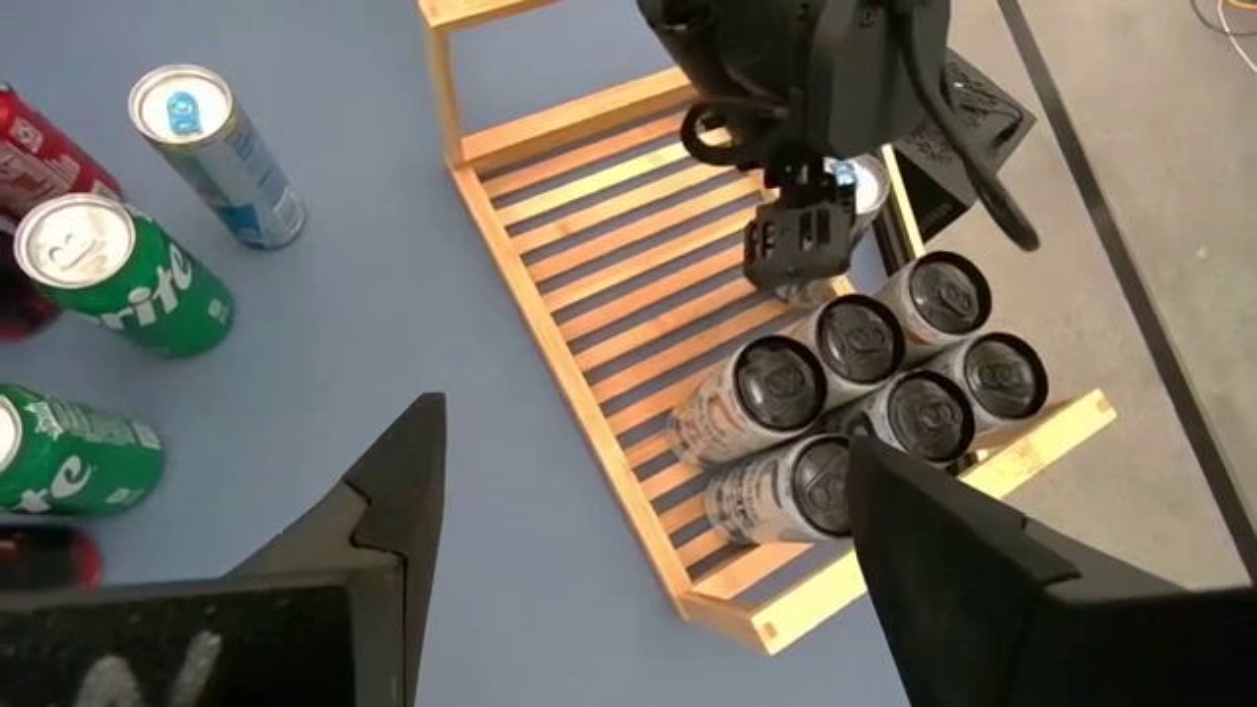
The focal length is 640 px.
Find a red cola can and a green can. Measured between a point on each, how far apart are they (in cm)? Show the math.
Red cola can: at (28, 311), depth ≈ 40.9 cm
Green can: at (110, 268), depth ≈ 33.0 cm
Gap across the image ≈ 12.0 cm
Depth gap = 40.9 - 33.0 = 7.9 cm
Total distance = √(gap across the image² + depth gap²) = √(12.0² + 7.9²) = 14.4 cm
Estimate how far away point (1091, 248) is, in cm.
175.2
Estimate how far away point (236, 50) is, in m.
0.514
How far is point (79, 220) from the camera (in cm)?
33.3
